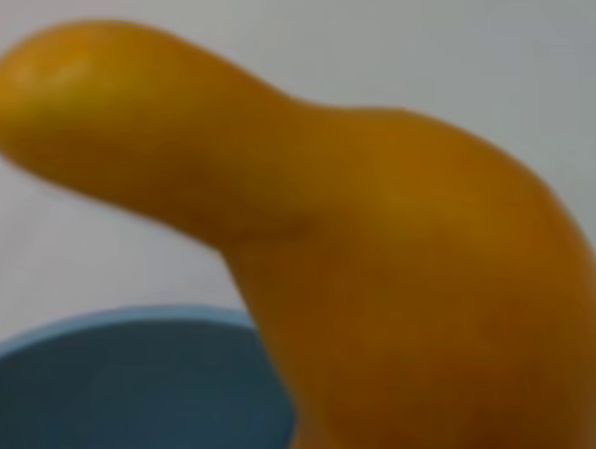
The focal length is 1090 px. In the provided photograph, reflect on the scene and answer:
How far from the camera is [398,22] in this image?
1.379 ft

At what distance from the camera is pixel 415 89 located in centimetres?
39.1

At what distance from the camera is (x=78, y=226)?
1.274 ft

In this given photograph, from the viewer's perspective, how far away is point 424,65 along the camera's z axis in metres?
0.399

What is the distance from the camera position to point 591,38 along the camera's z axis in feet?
1.264

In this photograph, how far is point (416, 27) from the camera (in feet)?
1.360

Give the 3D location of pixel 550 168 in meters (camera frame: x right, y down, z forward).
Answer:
(0.081, -0.018, 0.349)

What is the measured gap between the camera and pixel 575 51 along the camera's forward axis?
38.3cm

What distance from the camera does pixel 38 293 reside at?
0.370 m

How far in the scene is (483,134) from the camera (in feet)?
1.200
